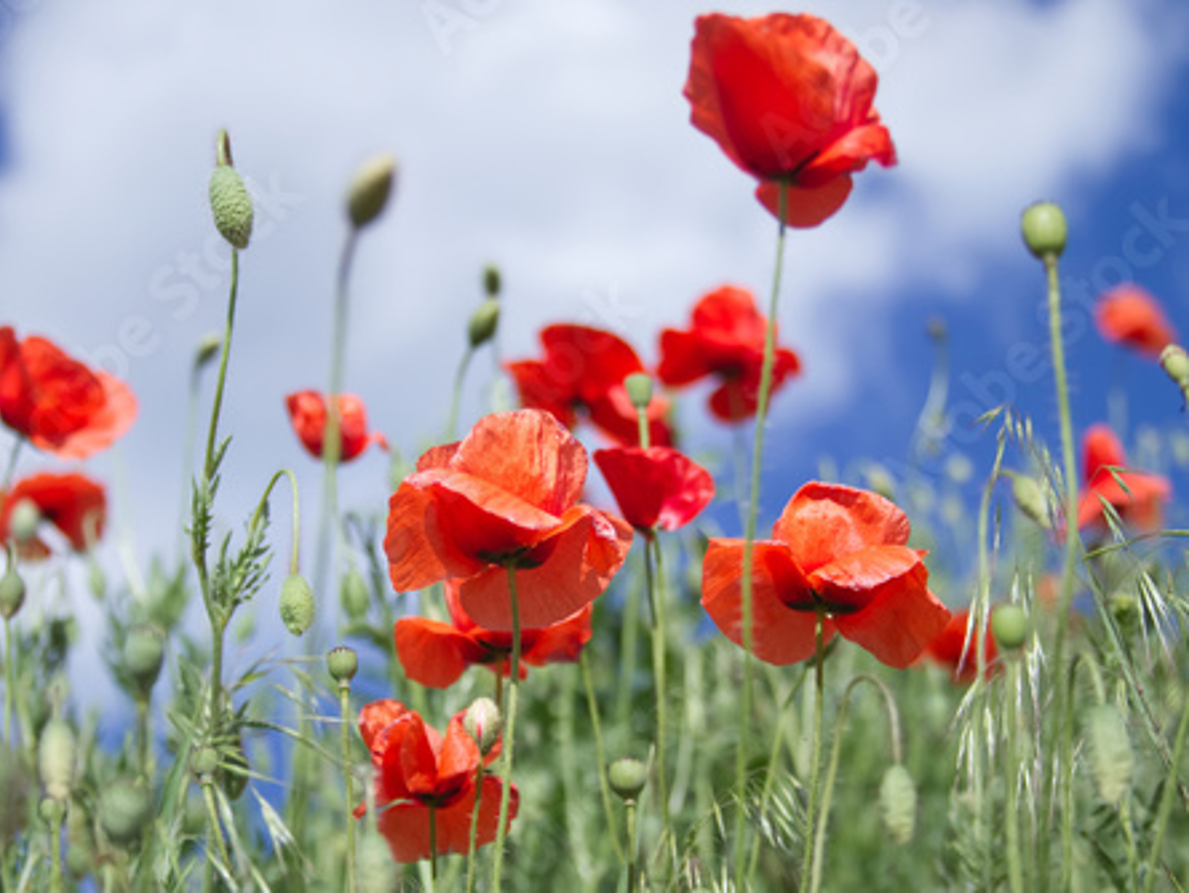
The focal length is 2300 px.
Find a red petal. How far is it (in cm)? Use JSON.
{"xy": [765, 605], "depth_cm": 66.2}
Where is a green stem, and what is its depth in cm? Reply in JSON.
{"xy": [599, 755], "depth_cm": 69.3}
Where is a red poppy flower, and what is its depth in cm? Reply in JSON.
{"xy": [506, 522], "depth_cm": 62.1}
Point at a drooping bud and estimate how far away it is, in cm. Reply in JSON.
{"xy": [899, 803], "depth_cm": 60.1}
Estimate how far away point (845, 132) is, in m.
0.617
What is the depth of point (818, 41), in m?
0.611
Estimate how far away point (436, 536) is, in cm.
62.6
